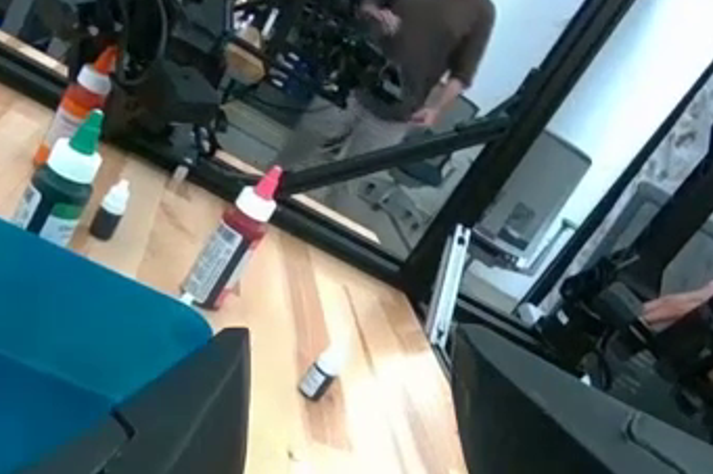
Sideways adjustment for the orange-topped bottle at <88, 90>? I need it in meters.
Left 0.165 m.
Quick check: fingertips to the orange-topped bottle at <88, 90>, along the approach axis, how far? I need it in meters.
0.415 m.
